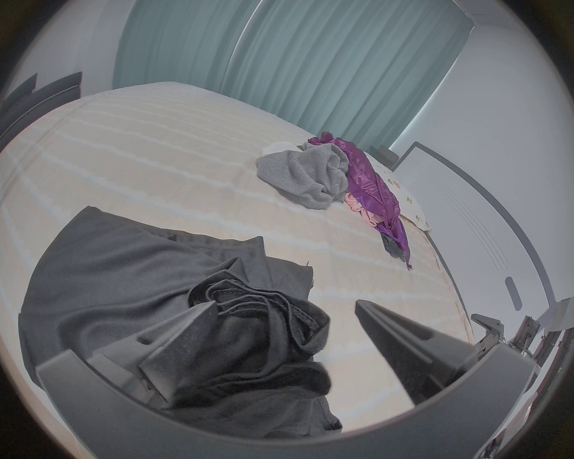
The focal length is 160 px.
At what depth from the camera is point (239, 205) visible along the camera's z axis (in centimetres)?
23.1

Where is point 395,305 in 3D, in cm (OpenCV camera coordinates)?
(21.6, 15.0, 24.8)

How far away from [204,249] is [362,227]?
1.193 ft

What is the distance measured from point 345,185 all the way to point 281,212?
0.665 feet

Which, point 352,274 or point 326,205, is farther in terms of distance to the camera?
point 326,205

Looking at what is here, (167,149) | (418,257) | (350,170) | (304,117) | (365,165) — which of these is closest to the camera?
(167,149)

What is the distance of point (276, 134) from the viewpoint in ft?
1.937

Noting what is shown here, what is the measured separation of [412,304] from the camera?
0.899 ft

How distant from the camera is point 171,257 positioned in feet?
0.419

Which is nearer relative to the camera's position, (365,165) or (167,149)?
(167,149)

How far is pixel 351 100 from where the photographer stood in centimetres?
105.3

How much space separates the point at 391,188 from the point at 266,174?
0.663 m

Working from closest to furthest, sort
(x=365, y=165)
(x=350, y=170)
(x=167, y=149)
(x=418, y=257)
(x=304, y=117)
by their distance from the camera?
(x=167, y=149) → (x=350, y=170) → (x=365, y=165) → (x=418, y=257) → (x=304, y=117)

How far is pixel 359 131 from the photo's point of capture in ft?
4.179

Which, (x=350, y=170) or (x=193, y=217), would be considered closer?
(x=193, y=217)

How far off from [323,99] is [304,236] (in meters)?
1.435

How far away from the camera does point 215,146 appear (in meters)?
0.315

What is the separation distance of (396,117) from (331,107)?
66.0cm

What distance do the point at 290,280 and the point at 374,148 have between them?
177.4 cm

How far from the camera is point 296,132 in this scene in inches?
32.04

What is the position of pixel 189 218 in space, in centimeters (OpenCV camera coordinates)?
(-12.3, -1.4, 17.7)

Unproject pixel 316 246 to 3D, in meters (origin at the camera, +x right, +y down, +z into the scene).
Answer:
(0.048, 0.028, 0.248)

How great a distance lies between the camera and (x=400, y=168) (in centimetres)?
105.9
